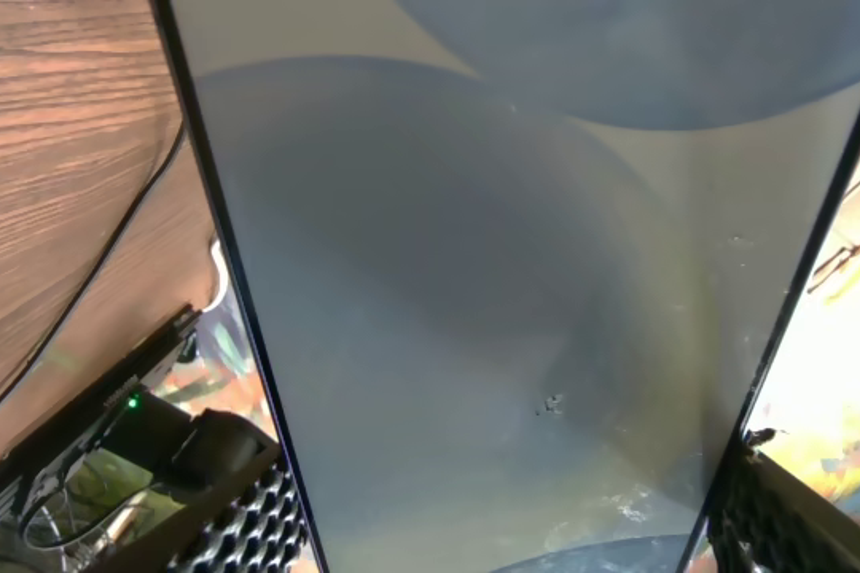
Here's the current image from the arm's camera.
Should the gripper go up or down in the onboard camera view so it's aimed squarely at the phone? Tell me briefly.
Head up to aim at the phone.
Work out how far left or right the phone is from the claw. Tell me briefly.
Best guess: 0.6cm to the right.
If I'm looking through this camera, how far away is the phone? Tell me briefly.
Roughly 6.4cm from the viewpoint.
